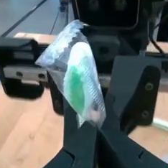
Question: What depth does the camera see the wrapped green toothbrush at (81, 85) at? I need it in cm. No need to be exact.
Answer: 11 cm

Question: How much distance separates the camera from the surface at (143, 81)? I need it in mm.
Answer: 151 mm

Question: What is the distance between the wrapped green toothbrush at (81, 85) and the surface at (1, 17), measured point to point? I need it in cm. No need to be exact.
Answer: 365 cm

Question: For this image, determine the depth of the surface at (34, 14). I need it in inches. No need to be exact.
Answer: 136 in

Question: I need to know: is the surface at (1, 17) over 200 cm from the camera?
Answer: yes

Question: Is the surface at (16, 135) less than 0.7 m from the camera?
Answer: yes

